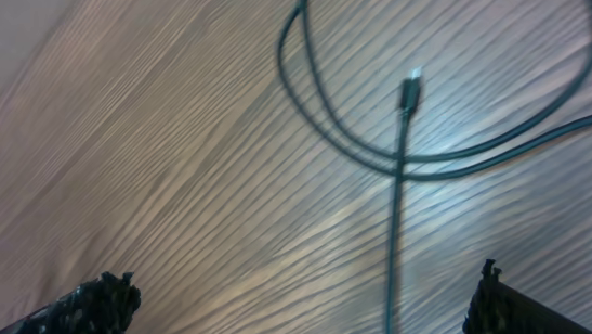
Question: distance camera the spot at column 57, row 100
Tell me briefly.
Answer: Close to 0.405 metres.

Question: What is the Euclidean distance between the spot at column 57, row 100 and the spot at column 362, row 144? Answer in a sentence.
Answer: The distance is about 0.362 metres.

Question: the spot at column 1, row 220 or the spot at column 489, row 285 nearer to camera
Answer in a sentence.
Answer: The closer one is the spot at column 489, row 285.

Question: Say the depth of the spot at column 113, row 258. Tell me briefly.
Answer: Approximately 0.338 metres.

